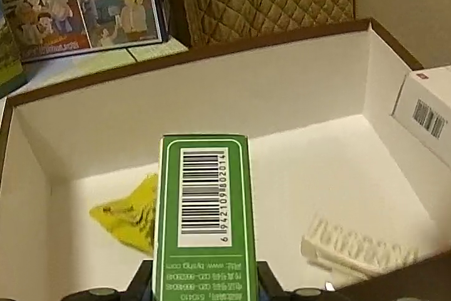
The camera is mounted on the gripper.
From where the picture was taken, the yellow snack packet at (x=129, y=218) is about 40 centimeters away.
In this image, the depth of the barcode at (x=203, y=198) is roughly 14 centimeters.
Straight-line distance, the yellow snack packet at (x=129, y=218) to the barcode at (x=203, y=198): 27 centimeters.
